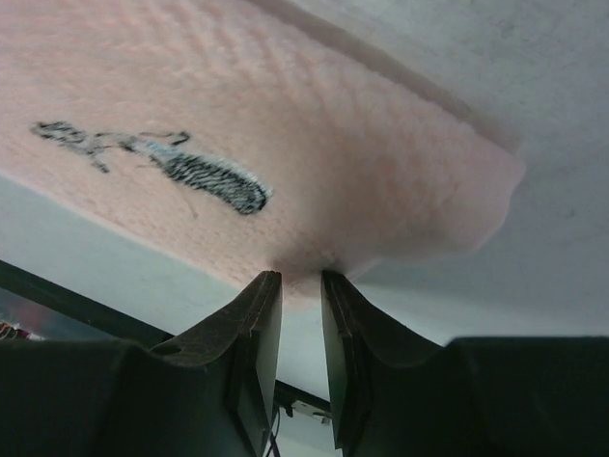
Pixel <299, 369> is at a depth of 11.3 inches.
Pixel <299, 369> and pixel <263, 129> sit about 9.4 inches from each other.
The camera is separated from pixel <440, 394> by 1.4 inches.
